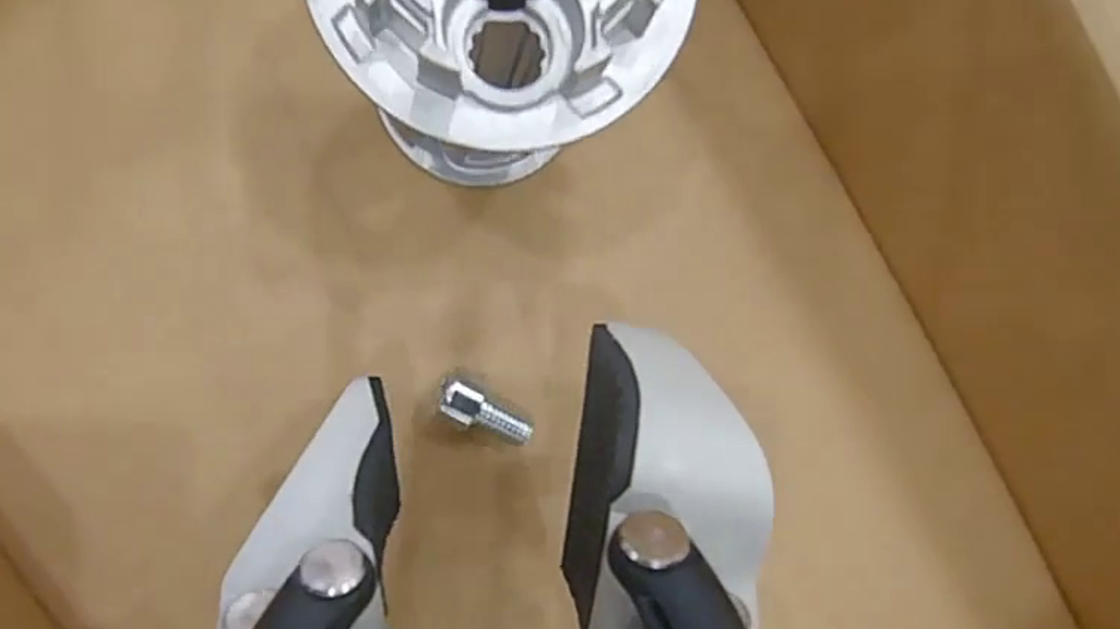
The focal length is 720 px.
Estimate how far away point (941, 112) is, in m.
0.127
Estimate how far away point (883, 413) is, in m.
0.169
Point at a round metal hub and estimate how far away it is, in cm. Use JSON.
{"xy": [512, 27], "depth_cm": 10.0}
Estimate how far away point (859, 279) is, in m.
0.165
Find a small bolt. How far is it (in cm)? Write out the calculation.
Location: (466, 402)
Edges: (440, 382), (517, 444)
Size in pixels = sqrt((517 - 440)^2 + (444 - 382)^2) = 99 px
True size: about 2.1 cm
Distance = focal length * true size / size in pixels = 720 * 2.1 / 99 = 15.3 cm
